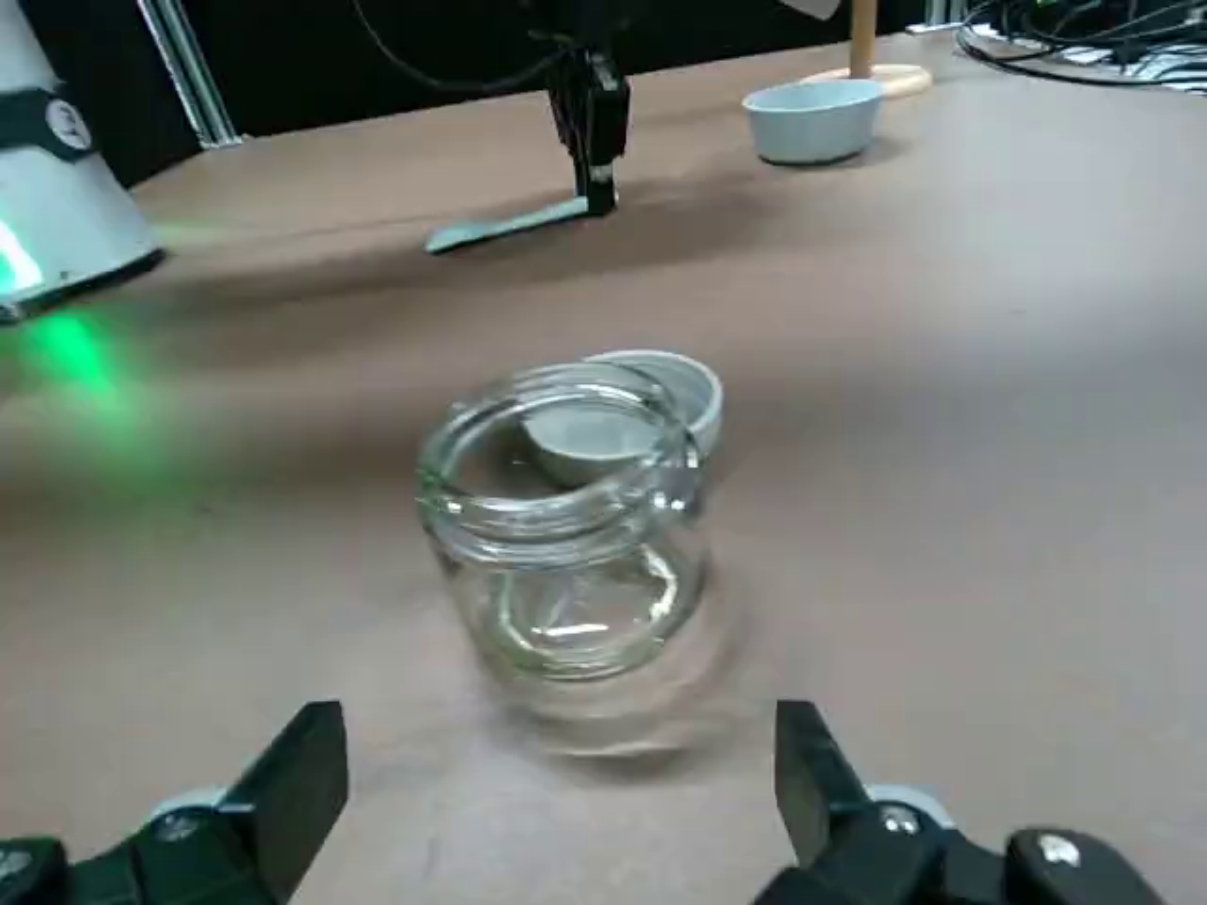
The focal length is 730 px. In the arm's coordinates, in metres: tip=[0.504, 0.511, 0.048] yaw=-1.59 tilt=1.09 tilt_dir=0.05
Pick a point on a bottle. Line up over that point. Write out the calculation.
Bottle: at (568, 530)
Going straight down, the gripper lands at: (599, 831)
Error right in the picture: about -0.003 m
Error up in the picture: about 0.062 m
Picture right, in the arm's axes = (cos(yaw), sin(yaw)) = (cos(-1.59), sin(-1.59)) = (-0.019, -1.000)
Picture up, in the arm's axes = (-sin(yaw), cos(yaw)) = (1.000, -0.019)
Move = error right * picture right + error up * picture up = -0.003 * (-0.019, -1.000) + 0.062 * (1.000, -0.019) = (0.062, 0.002) m
Target = tip + move = (0.504, 0.511) + (0.062, 0.002) = (0.566, 0.513) m
Distance to move = sqrt(0.062^2 + 0.002^2) = 0.062 m
Already lined up (within 0.02 m)? 0.062 >= 0.02, so no
